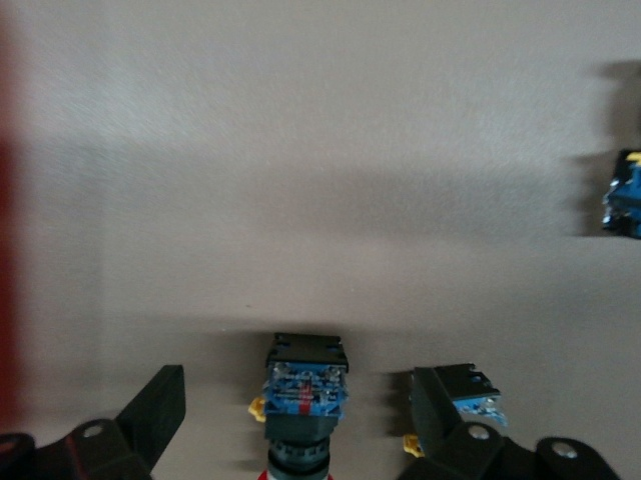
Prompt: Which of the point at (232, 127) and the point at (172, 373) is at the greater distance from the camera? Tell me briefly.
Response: The point at (232, 127) is the farther one.

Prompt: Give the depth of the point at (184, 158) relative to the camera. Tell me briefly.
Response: Close to 169 mm.

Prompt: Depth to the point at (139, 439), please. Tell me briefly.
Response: Approximately 115 mm.

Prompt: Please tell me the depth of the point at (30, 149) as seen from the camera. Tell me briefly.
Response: Looks like 165 mm.

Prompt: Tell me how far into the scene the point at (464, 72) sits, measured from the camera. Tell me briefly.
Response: I'd say 167 mm.

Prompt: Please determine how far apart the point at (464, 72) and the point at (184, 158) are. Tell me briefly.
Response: Around 127 mm.

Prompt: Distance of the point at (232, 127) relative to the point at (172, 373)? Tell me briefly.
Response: Just about 102 mm.

